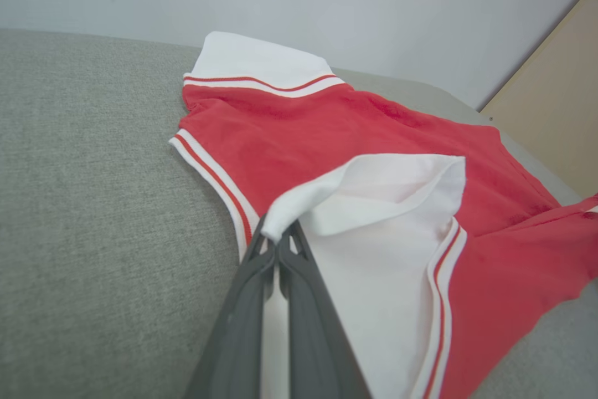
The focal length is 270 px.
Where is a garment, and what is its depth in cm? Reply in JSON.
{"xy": [452, 251], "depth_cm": 17.8}
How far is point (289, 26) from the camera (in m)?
0.44
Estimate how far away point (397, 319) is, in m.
0.14
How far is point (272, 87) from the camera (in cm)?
20.2
